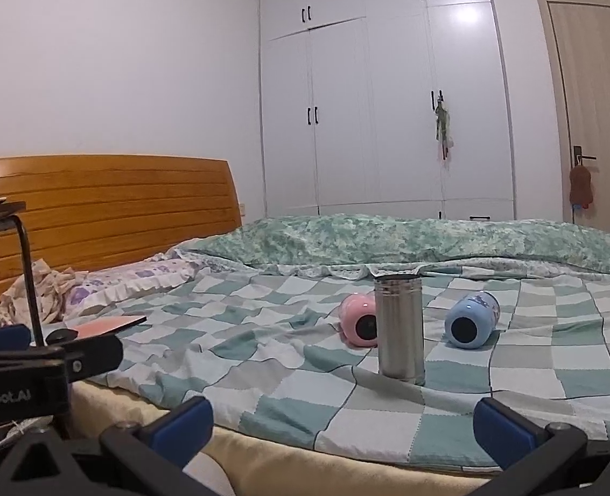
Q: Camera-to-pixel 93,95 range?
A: The photo places pixel 93,95 at a depth of 160.5 cm.
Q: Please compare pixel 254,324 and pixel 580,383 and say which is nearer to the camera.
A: In this photo, of pixel 254,324 and pixel 580,383, the one closer to the camera is pixel 580,383.
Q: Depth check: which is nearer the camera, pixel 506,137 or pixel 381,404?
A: In the depth comparison of pixel 506,137 and pixel 381,404, the closer one is pixel 381,404.
